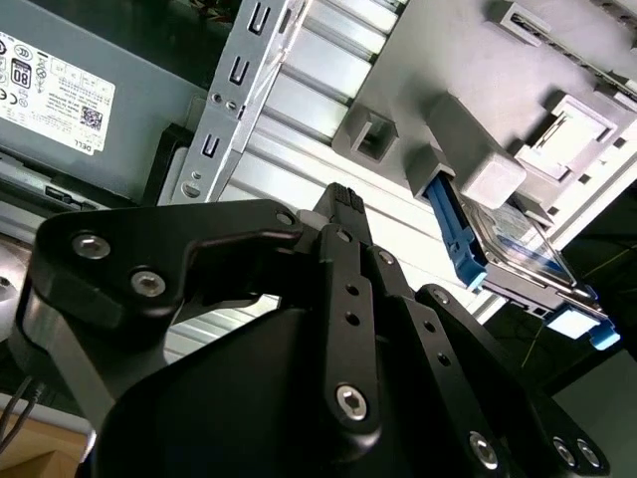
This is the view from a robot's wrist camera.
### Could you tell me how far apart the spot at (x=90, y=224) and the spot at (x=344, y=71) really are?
I'd say 29.2 centimetres.

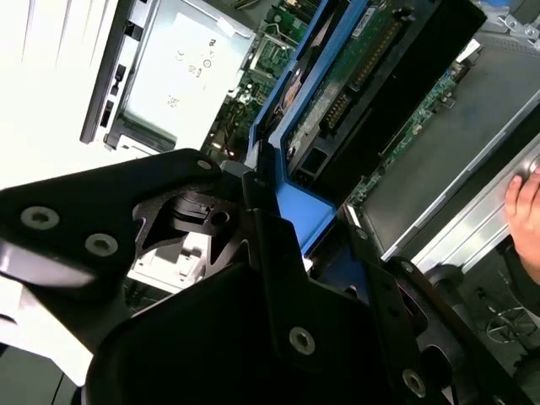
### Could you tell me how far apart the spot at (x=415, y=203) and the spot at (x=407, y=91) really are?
I'd say 29.1 centimetres.

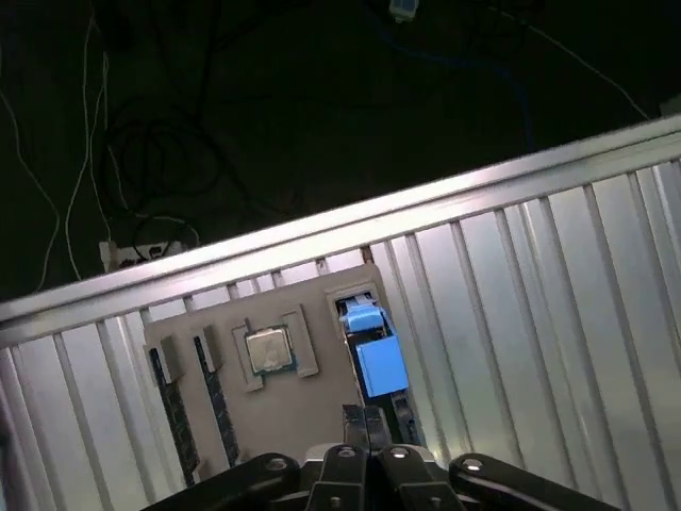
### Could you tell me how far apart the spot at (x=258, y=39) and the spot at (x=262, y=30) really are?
I'd say 2.9 centimetres.

